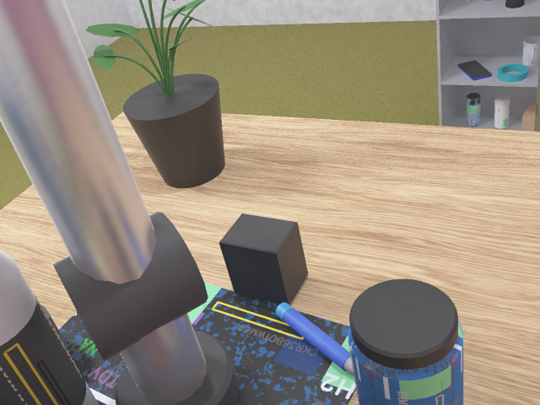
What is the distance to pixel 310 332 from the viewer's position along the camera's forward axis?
0.561 meters

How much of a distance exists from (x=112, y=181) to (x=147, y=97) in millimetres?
468

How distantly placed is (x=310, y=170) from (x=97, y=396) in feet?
1.357

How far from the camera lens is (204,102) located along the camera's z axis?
774 mm

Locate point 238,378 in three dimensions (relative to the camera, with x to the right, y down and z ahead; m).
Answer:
(-0.030, 0.165, 0.546)

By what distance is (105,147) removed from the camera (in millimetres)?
374

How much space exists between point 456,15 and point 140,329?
6.505 ft

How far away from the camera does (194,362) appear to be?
0.497m

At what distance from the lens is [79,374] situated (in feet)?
1.700

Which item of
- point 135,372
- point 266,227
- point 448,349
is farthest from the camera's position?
point 266,227

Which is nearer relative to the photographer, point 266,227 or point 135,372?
point 135,372

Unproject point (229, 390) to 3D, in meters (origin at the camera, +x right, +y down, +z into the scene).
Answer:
(-0.036, 0.164, 0.509)

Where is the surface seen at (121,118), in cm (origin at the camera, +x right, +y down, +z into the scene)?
(-27.9, -15.8, 109.1)

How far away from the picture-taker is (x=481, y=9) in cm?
209.9

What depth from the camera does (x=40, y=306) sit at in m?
0.469

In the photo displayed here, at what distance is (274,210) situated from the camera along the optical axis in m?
0.762

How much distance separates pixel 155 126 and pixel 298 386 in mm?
399

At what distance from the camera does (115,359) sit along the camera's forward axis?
0.600 meters

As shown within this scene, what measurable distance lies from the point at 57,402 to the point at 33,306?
0.090m

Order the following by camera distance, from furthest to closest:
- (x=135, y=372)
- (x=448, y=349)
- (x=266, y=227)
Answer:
(x=266, y=227), (x=135, y=372), (x=448, y=349)

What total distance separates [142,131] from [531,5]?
1.748 metres
